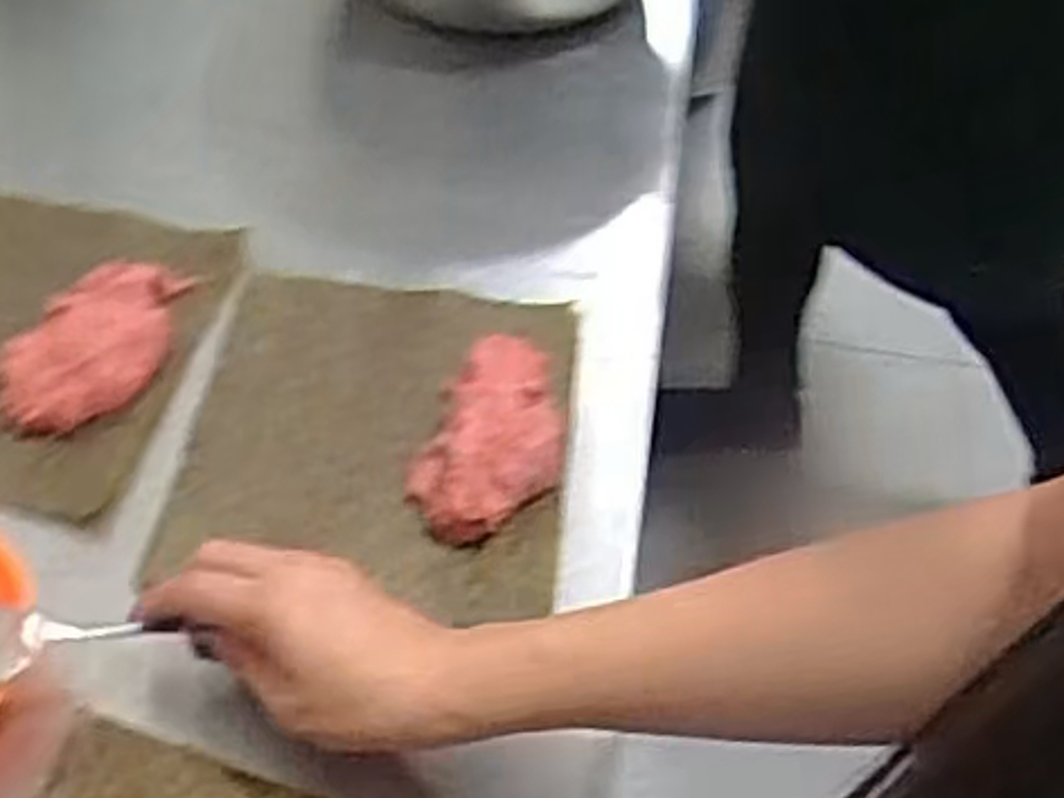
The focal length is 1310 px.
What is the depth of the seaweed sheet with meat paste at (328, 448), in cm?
64.7
